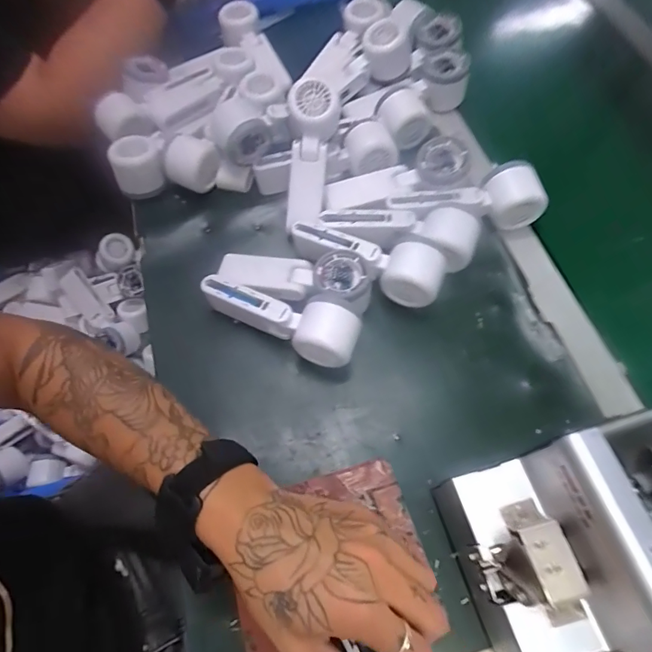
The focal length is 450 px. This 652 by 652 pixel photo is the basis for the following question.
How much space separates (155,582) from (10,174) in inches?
23.66

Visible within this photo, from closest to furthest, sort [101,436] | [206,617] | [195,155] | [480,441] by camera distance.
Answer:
[101,436], [206,617], [480,441], [195,155]

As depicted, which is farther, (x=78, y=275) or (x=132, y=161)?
(x=78, y=275)

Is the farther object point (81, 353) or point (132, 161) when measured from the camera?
point (132, 161)

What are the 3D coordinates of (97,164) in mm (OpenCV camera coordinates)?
(-328, -231, 635)

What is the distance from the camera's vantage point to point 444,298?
473 millimetres

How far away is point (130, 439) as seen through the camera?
1.010 feet

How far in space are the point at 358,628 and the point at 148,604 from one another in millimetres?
334

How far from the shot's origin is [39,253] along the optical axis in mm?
800

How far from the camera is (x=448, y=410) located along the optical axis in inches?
17.05

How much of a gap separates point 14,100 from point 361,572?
66.0 centimetres

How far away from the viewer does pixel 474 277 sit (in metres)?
0.480

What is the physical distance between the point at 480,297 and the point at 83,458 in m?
0.645

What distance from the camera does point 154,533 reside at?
1.651 feet

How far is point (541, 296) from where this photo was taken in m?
0.473

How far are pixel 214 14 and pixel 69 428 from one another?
0.592 meters

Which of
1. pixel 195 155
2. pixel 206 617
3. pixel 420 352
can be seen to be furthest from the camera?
pixel 195 155

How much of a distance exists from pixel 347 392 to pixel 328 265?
12.7 centimetres

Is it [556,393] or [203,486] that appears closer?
[203,486]

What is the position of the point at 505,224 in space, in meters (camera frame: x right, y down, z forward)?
(0.196, -0.111, 0.498)

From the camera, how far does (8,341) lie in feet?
1.058

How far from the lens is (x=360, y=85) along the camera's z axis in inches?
22.67

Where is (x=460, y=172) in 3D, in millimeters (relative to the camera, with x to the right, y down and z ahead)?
(146, -166, 493)
